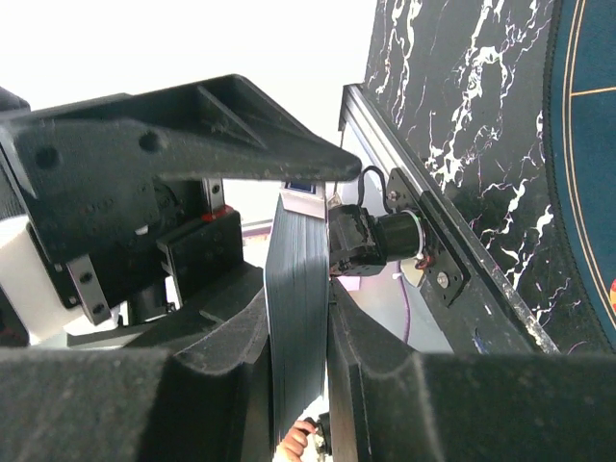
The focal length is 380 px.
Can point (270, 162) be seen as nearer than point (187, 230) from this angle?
Yes

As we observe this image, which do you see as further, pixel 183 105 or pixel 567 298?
pixel 567 298

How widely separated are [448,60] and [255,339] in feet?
1.298

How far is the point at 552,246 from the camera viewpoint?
0.983 ft

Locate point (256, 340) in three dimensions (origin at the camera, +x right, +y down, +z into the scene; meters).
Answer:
(-0.012, 0.024, 0.084)

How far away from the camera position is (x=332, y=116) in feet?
2.323

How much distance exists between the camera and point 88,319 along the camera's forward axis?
183 mm

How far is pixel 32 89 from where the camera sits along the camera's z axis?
1.698 feet

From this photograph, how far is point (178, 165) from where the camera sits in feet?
0.457

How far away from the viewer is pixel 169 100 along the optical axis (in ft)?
0.500

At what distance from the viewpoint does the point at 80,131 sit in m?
0.123

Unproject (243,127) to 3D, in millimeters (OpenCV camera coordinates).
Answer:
(-26, -43, 150)

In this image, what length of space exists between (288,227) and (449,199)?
0.357m

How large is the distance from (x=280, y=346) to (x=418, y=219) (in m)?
0.412

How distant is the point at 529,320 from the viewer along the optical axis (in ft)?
1.118

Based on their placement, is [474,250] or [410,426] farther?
[474,250]

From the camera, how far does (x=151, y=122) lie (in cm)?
14.9

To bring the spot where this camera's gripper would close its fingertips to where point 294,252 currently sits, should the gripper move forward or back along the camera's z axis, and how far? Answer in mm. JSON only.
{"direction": "back", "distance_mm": 38}

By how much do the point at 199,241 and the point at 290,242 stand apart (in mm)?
112

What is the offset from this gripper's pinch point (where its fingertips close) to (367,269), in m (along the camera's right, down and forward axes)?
(0.074, 0.023, 0.316)

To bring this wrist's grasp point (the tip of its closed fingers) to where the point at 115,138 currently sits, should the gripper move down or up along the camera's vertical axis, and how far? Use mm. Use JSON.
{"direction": "up", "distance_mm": 53}

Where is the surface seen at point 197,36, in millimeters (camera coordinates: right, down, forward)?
(-158, -283, 534)

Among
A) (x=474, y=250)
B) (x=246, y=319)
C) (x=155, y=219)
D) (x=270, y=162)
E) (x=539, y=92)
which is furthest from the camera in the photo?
(x=474, y=250)

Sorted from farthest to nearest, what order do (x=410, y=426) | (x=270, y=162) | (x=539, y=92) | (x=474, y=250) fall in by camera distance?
(x=474, y=250) → (x=539, y=92) → (x=270, y=162) → (x=410, y=426)

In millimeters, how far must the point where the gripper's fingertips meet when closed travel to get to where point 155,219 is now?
83

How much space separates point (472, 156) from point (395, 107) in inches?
6.78

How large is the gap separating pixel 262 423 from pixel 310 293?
1.71 inches
